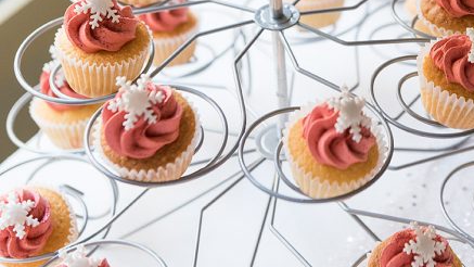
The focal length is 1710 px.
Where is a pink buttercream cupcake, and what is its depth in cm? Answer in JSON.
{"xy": [101, 42], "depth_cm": 100.4}
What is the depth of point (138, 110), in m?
0.949
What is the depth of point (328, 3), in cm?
123.1
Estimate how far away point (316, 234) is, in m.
1.100
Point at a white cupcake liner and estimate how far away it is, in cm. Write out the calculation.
Position in the image: (163, 168)
Opposite edges: (115, 173), (194, 150)
Apparent size = √((194 - 115)² + (173 - 150)²) = 82 px
Physical size ≈ 4.7 cm
Depth = focal length × physical size / apparent size = 1710 × 4.7 / 82 = 98.0 cm
